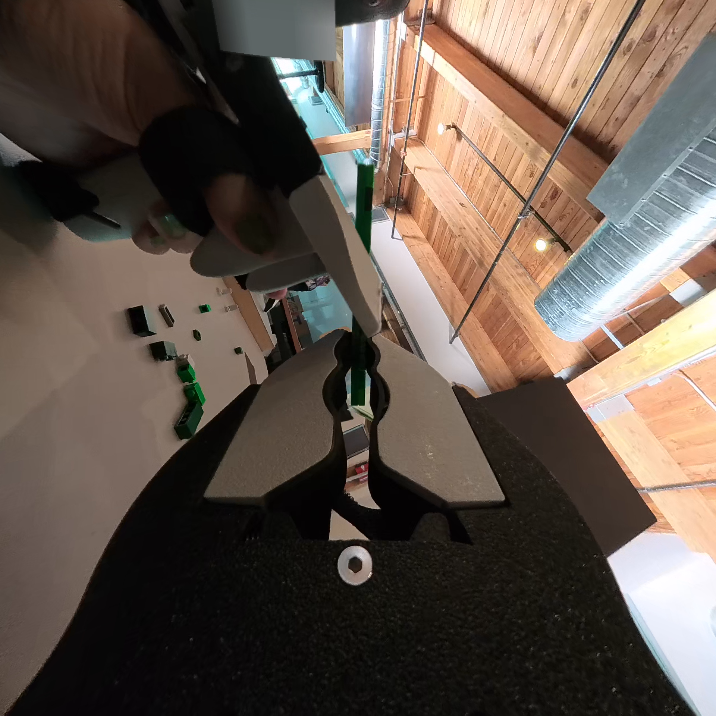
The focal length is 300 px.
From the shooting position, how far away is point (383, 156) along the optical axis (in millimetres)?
4833

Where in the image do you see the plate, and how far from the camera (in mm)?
(365, 194), 116 mm

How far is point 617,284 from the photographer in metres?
1.76

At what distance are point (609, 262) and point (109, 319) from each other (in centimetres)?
232.6

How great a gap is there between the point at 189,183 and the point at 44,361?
3.33 inches

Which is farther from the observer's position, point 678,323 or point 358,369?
point 678,323

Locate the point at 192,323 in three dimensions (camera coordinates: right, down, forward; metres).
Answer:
(-0.151, -0.032, 0.275)

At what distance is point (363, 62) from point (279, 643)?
5.84 meters

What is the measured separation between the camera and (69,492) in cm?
10.4

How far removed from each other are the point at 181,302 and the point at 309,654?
28.4 centimetres

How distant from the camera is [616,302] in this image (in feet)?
6.09

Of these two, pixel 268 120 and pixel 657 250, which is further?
pixel 657 250

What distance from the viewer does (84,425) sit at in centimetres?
11.9

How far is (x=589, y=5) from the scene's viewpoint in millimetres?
2196

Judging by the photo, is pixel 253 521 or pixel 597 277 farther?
pixel 597 277

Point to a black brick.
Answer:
(140, 320)

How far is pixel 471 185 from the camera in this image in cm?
395.6

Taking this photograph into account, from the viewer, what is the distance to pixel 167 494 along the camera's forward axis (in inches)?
2.50

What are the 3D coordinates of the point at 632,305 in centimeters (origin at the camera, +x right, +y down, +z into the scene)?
(223.9, -42.5, 245.2)
